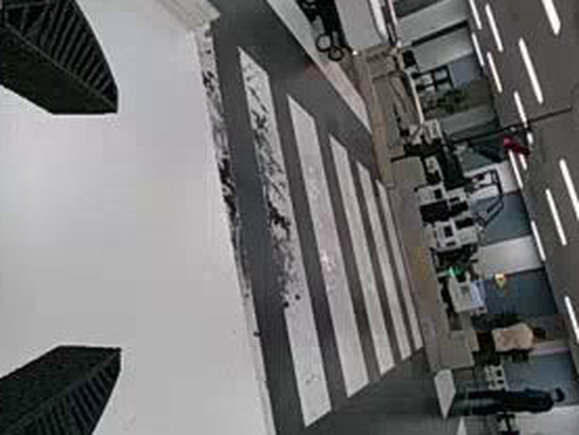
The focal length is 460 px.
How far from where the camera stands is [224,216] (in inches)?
23.51

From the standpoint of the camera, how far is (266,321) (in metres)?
2.24

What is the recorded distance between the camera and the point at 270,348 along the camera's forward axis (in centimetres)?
220.7

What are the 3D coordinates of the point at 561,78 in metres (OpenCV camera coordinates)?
(3.902, -2.000, 6.570)

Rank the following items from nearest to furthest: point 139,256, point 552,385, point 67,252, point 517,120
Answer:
point 67,252, point 139,256, point 517,120, point 552,385

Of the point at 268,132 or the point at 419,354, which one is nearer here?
the point at 268,132

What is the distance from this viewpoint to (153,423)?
391 mm

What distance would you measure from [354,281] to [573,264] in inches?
294.51

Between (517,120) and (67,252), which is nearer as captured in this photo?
(67,252)

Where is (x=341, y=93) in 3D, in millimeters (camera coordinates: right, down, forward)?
(621, -1492, 5492)

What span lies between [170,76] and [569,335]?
14.39 meters

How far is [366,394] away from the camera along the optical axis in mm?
3336

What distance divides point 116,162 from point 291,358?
82.44 inches

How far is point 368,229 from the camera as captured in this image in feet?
15.77

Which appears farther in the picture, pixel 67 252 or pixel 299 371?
pixel 299 371

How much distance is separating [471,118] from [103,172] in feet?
48.56

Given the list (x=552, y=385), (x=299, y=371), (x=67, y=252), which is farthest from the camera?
(x=552, y=385)

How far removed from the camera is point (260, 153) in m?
2.73

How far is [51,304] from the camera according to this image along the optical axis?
0.33 m

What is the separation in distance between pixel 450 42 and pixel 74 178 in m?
15.27

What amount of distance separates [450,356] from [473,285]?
2.91m

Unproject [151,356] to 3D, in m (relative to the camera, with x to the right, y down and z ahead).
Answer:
(-0.127, 0.128, 0.412)

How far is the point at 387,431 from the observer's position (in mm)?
3564
